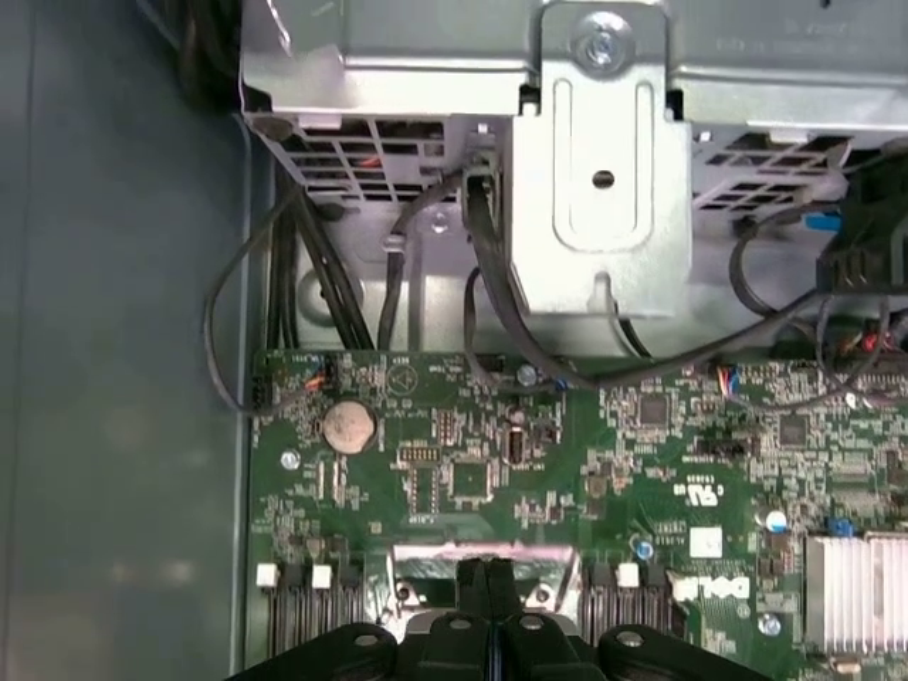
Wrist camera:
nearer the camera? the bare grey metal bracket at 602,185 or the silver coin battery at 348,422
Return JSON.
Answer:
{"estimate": "bare grey metal bracket"}
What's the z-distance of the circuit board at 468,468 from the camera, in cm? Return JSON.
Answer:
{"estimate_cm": 22.7}
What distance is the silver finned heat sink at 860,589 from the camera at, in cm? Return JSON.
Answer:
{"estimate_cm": 22.0}
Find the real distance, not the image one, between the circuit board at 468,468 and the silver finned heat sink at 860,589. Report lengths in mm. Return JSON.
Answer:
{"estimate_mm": 162}
